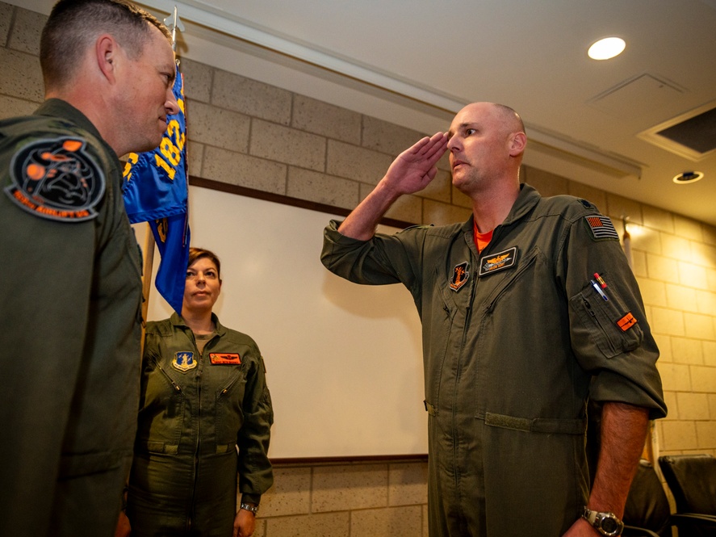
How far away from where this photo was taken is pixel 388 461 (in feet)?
9.73

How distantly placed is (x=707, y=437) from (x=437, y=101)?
13.1ft

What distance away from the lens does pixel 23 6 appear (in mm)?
2500

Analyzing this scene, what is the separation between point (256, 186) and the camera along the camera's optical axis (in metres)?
2.91

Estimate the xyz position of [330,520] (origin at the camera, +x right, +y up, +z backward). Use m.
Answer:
(-0.15, -1.35, -2.74)

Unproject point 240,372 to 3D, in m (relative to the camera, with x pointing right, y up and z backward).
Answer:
(-0.52, -0.46, -2.25)

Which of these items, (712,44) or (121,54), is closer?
(121,54)

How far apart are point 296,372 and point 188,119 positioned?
58.9 inches

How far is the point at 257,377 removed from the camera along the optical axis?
7.68 feet

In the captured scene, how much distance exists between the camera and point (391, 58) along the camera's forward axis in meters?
2.86

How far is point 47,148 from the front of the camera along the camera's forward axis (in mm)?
698

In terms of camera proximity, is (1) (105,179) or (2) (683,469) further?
(2) (683,469)

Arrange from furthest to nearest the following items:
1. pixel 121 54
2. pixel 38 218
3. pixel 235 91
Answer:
1. pixel 235 91
2. pixel 121 54
3. pixel 38 218

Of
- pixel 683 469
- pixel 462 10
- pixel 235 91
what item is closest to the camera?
pixel 462 10

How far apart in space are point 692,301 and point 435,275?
175 inches

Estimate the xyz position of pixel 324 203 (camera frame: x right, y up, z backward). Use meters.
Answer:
(-0.21, 0.39, -3.11)

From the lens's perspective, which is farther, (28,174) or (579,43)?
(579,43)

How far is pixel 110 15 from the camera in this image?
1015 millimetres

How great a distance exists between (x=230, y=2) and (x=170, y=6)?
0.92ft

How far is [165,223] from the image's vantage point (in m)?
1.96

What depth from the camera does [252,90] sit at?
9.93 ft

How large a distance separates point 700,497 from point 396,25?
3.64 metres

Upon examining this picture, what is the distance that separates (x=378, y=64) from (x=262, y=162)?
2.85ft
